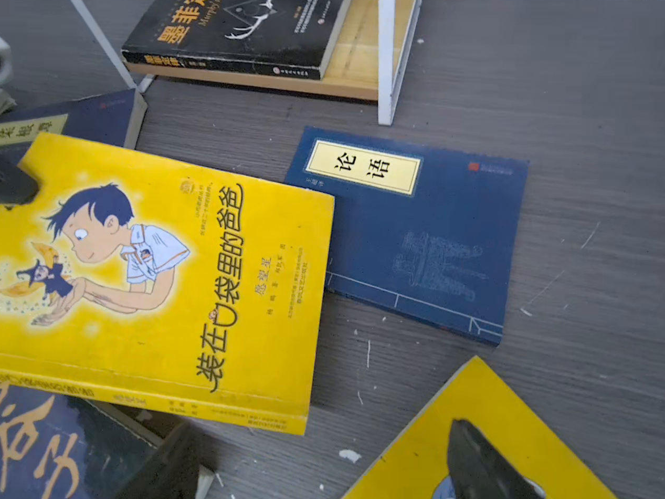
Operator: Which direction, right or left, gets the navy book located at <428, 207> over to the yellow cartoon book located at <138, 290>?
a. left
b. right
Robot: a
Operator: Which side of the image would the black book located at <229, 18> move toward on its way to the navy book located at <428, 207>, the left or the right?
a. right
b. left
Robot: a
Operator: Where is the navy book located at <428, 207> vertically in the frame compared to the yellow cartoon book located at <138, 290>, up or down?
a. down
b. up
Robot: b
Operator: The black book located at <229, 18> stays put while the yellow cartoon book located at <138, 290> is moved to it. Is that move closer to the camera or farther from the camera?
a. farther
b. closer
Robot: a
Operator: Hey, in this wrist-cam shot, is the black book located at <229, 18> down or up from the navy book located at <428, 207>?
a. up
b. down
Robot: a
